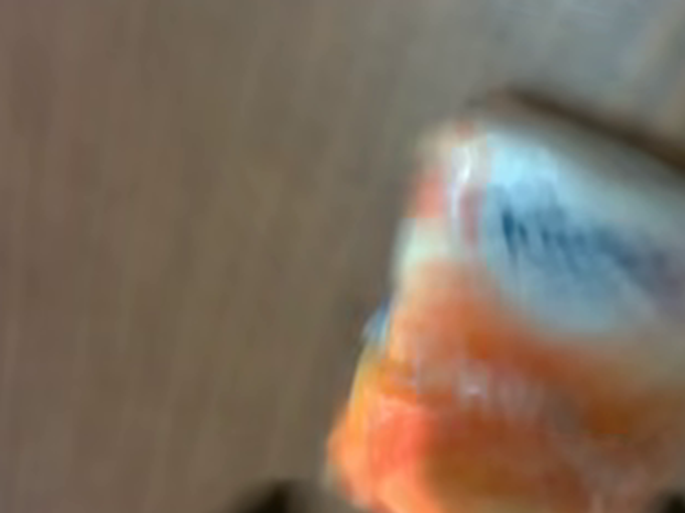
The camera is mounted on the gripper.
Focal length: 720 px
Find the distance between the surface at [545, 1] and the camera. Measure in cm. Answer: 12 cm.
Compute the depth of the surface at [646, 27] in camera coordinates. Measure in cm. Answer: 11 cm.
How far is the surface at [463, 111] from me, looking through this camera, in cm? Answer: 13 cm.
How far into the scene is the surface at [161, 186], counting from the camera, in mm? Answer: 176 mm.
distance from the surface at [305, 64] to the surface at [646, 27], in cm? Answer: 7 cm.
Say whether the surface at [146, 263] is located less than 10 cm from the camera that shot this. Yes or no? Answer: No.
